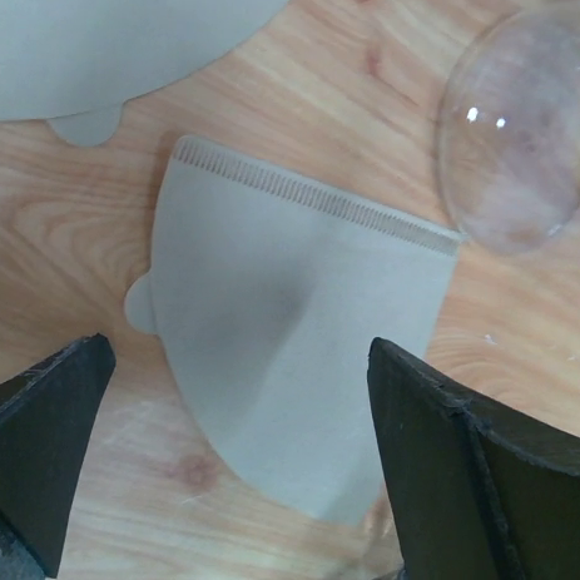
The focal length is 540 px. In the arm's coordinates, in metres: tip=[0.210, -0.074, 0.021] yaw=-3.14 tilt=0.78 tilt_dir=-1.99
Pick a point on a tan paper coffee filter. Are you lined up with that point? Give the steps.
Tan paper coffee filter: pixel (284, 342)
Where the gripper would land, going straight down: (209, 330)
Offset right in the image: about 0.026 m
Offset up in the image: about -0.006 m
Image right, in the arm's axes = (cos(yaw), sin(yaw)) = (cos(-3.14), sin(-3.14)) = (-1.000, -0.002)
Image up, in the arm's axes = (-sin(yaw), cos(yaw)) = (0.002, -1.000)
Move = offset right * image right + offset up * image up = 0.026 * (-1.000, -0.002) + (-0.006) * (0.002, -1.000) = (-0.026, 0.006) m
Goal = tip + move = (0.210, -0.074) + (-0.026, 0.006) = (0.184, -0.068) m
Distance to move = sqrt((-0.026)^2 + 0.006^2) = 0.027 m
Lined up (within 0.02 m)? 0.027 >= 0.02, so no
